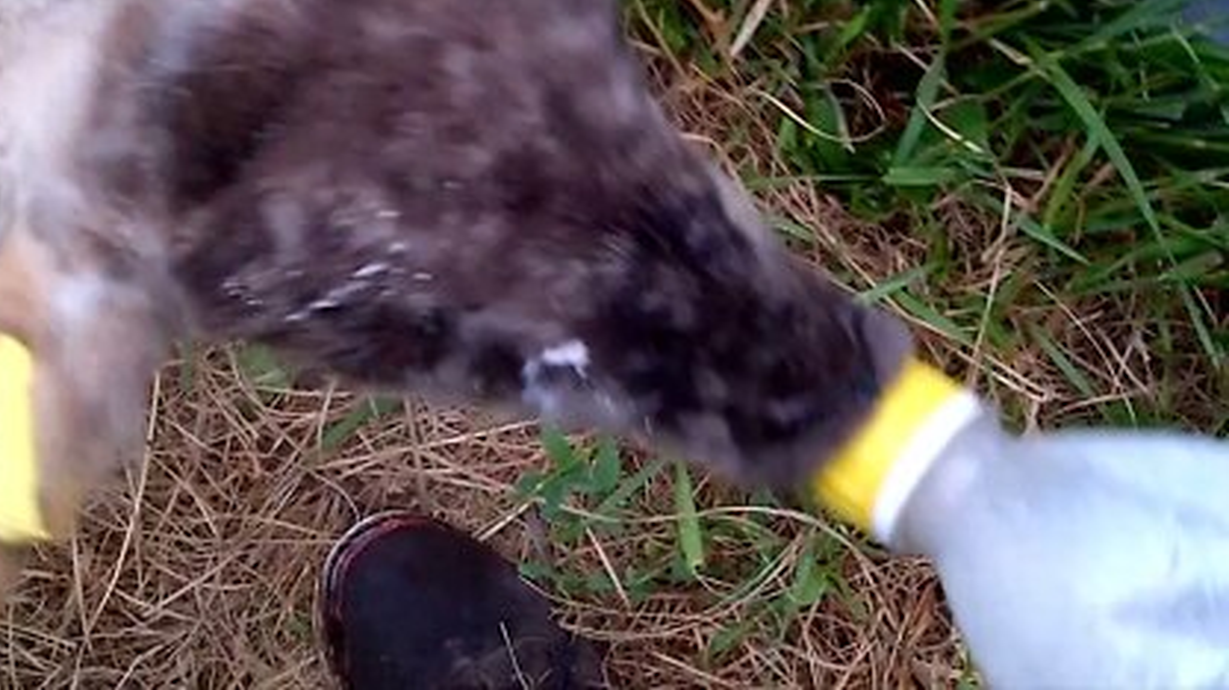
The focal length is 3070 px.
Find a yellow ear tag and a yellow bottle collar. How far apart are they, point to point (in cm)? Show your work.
Yellow ear tag: pixel (4, 437), depth ≈ 57.2 cm
Yellow bottle collar: pixel (894, 449), depth ≈ 58.2 cm
Difference across the image ≈ 16.7 cm
Depth difference = 58.2 - 57.2 = 1.0 cm
Distance = √(difference across the image² + depth difference²) = √(16.7² + 1.0²) = 16.7 cm
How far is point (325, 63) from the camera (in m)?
0.568
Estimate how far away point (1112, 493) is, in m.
0.586
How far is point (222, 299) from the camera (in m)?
0.595
